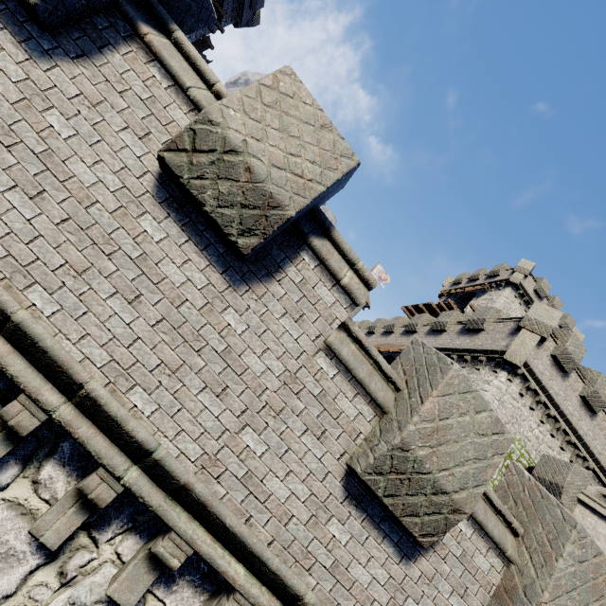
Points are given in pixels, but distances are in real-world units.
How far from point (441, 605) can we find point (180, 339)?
15.6ft

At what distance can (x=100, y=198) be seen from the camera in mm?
3092

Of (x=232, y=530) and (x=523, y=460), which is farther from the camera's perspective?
(x=523, y=460)

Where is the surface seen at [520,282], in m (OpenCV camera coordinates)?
(22.39, -2.10, 31.22)

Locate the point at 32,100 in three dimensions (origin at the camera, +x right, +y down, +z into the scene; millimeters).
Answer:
(-2664, -1992, 2986)

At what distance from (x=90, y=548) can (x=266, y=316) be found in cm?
302

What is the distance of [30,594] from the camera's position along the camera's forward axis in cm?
297

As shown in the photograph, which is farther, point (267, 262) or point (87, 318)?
point (267, 262)

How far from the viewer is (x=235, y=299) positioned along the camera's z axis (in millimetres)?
3432

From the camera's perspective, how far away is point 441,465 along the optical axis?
11.6 feet

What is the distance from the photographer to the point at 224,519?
313 centimetres

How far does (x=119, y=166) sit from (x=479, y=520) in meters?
6.26

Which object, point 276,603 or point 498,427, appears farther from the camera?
point 498,427

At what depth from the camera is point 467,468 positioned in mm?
3643

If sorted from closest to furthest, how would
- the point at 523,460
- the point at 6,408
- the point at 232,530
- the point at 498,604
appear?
the point at 6,408, the point at 232,530, the point at 498,604, the point at 523,460

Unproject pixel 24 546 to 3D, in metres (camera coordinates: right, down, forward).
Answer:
(-2.75, 2.41, 2.99)

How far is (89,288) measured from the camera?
2.98 m

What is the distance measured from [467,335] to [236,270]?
64.3ft

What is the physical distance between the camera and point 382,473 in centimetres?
345

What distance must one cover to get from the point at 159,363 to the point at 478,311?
2105cm

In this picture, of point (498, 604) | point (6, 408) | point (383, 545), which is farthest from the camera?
point (498, 604)

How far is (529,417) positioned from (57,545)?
759 inches

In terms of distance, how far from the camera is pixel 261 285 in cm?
355
